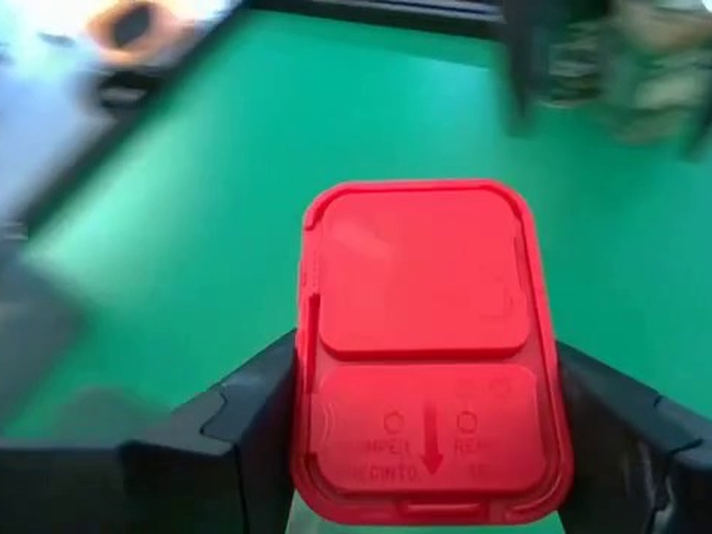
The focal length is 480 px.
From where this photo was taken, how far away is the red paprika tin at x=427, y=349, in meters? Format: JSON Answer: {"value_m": 0.082}
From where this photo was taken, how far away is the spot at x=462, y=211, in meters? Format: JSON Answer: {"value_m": 0.096}
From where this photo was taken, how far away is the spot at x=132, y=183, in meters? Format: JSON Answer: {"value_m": 0.411}
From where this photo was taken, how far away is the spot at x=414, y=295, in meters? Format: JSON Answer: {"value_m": 0.088}
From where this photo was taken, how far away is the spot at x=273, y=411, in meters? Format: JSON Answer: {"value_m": 0.077}
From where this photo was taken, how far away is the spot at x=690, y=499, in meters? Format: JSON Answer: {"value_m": 0.052}
